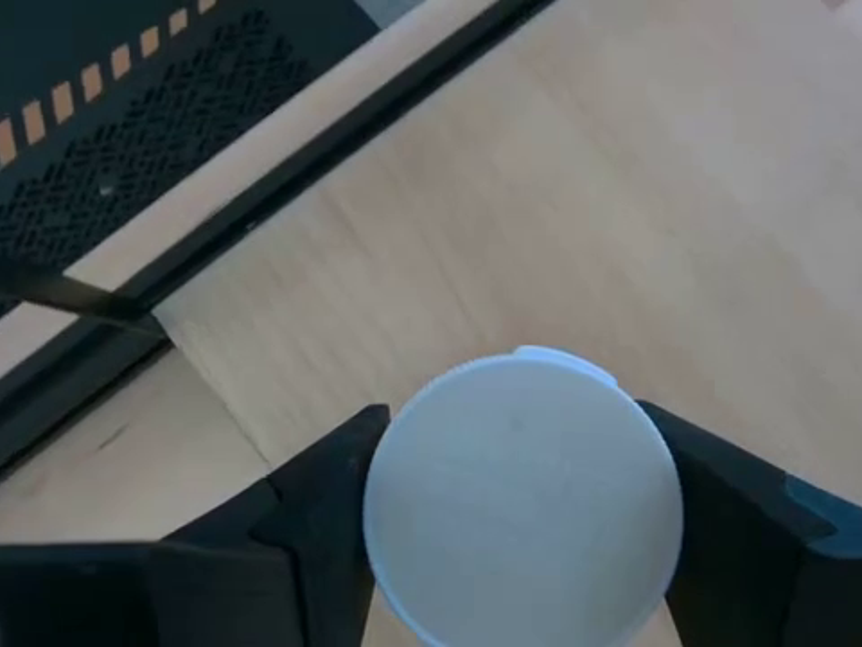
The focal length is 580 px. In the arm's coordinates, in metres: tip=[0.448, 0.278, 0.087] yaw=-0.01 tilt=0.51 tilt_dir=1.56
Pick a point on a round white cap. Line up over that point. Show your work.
Round white cap: at (521, 498)
Going straight down, the gripper lands at: (504, 431)
Offset right in the image ≈ -0.001 m
Offset up in the image ≈ -0.009 m
Image right, in the arm's axes = (cos(yaw), sin(yaw)) = (cos(-0.01), sin(-0.01)) = (1.000, -0.010)
Image up, in the arm's axes = (-sin(yaw), cos(yaw)) = (0.010, 1.000)
Move = offset right · image right + offset up · image up = -0.001 · (1.000, -0.010) + (-0.009) · (0.010, 1.000) = (-0.001, -0.009) m
New position = tip + move = (0.448, 0.278) + (-0.001, -0.009) = (0.447, 0.269) m
Length of the move = √((-0.001)² + (-0.009)²) = 0.009 m
Lined up to begin with (within 0.02 m)? 0.009 < 0.02, so yes
